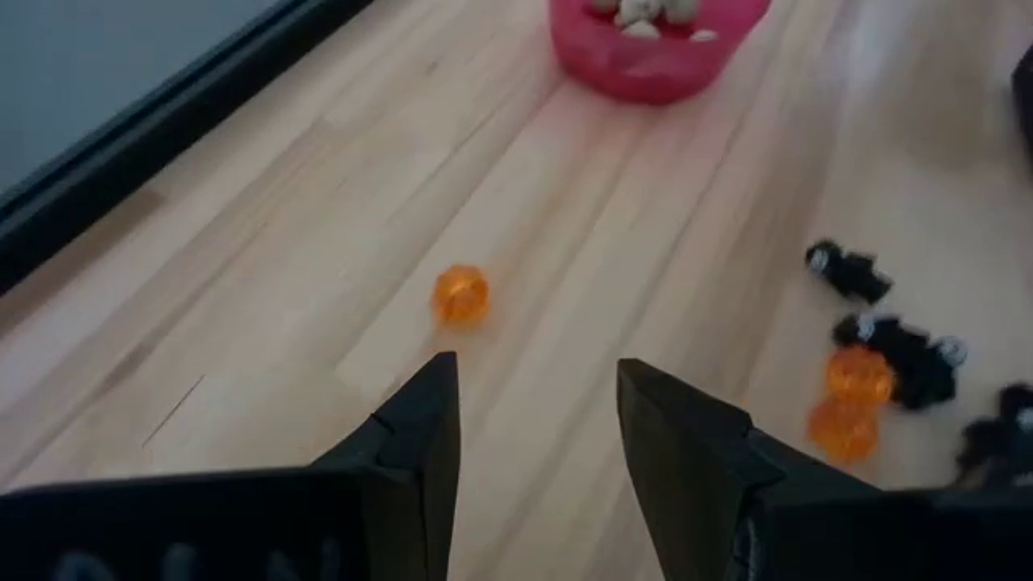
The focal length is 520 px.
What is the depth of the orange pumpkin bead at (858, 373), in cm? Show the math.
Physical span ≈ 2.7 cm
Edges: (829, 366), (894, 383)
Span in pixels = sqrt((894 - 829)^2 + (383 - 366)^2) = 67 px
Distance = focal length * physical span / span in pixels = 520 * 2.7 / 67 = 21.0 cm
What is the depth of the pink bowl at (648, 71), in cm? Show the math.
Physical span ≈ 9.2 cm
Edges: (556, 52), (733, 52)
Span in pixels = 733 - 556 = 177 px
Distance = focal length * physical span / span in pixels = 520 * 9.2 / 177 = 27.0 cm
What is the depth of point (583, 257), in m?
0.229
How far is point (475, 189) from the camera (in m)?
0.244
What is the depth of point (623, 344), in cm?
20.9
